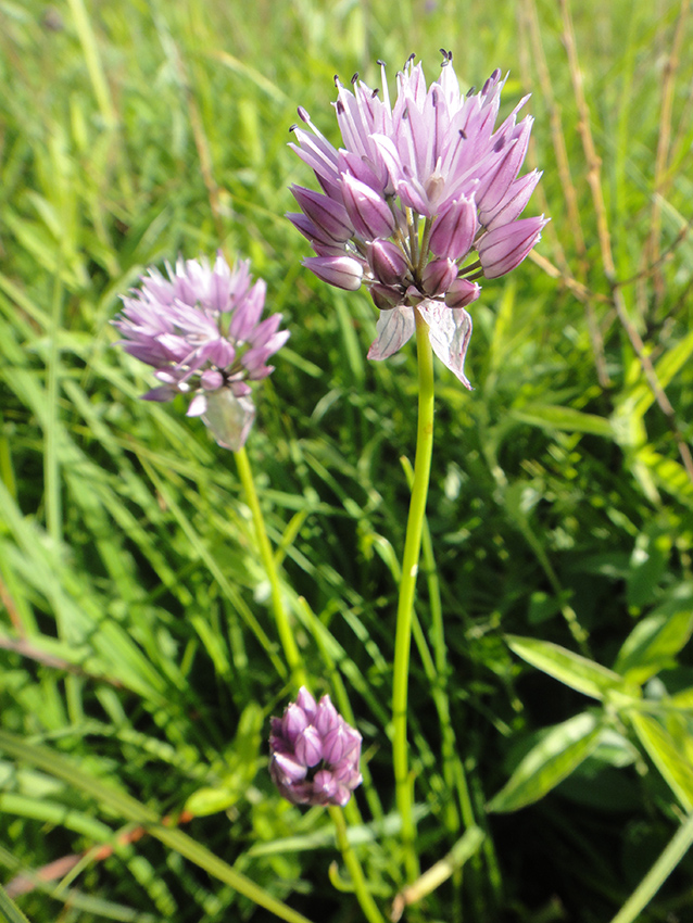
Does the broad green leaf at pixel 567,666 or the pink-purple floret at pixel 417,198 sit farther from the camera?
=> The broad green leaf, it's more distant.
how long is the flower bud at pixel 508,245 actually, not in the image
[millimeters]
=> Roughly 11 millimetres at its longest.
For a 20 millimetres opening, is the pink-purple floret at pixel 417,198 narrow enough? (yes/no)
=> no
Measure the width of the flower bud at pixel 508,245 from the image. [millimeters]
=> About 6 millimetres.
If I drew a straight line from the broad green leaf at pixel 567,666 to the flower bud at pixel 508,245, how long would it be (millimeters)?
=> It's about 82 millimetres.
